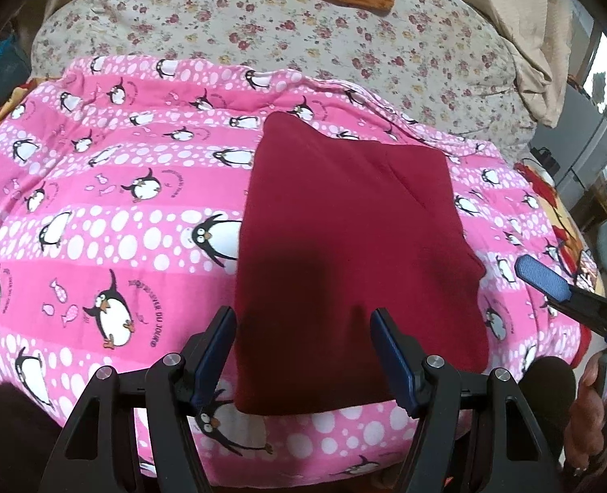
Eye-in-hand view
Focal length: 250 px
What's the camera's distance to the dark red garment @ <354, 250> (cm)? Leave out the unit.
15.5

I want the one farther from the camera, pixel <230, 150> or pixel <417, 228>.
pixel <230, 150>

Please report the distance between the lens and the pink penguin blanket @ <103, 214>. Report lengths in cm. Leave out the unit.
18.4

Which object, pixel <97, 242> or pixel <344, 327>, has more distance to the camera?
pixel <97, 242>

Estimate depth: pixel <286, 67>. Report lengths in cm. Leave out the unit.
39.6

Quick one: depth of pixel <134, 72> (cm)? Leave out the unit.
30.8

